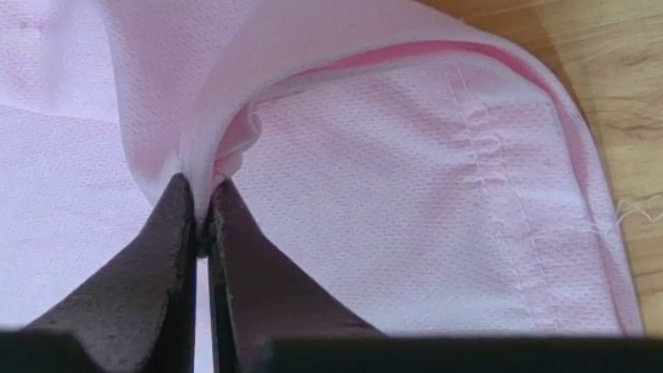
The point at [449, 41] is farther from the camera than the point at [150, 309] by 8.2 cm.
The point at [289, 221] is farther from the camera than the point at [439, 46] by 3.2 cm.
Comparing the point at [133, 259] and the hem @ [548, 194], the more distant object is the hem @ [548, 194].
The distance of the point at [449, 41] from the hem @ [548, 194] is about 4.1 cm.
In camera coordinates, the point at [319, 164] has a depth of 18.9 cm.
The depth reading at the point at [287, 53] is 17.3 cm.
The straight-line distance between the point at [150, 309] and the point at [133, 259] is 1.7 cm.
